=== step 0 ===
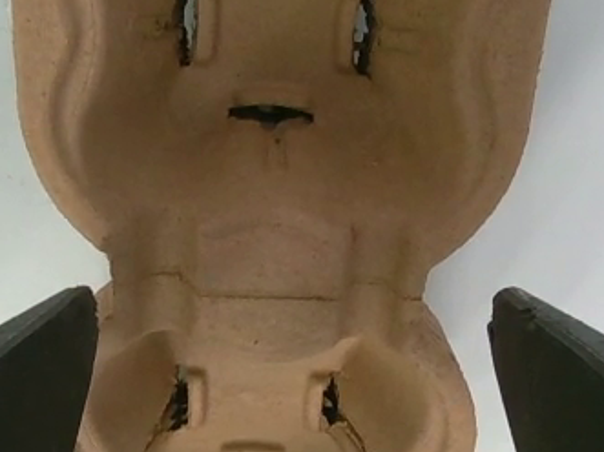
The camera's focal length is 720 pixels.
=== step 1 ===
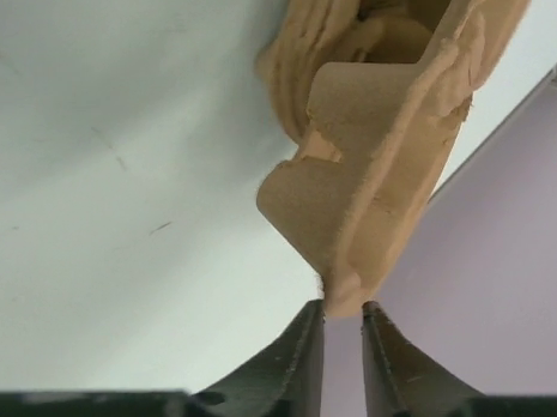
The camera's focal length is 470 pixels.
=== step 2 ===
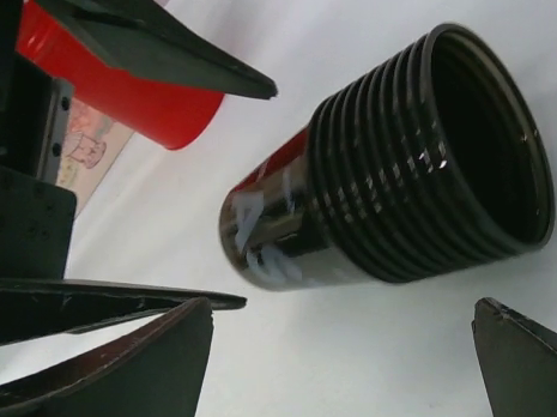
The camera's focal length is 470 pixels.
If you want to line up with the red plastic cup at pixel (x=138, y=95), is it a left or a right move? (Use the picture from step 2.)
Left.

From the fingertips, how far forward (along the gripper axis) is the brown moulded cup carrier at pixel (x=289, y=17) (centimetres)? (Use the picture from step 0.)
6.8cm.

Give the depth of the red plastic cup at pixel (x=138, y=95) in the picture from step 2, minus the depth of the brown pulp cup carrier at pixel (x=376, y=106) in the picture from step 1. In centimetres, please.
23.1cm.

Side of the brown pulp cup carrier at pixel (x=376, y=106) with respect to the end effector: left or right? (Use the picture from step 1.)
Right.

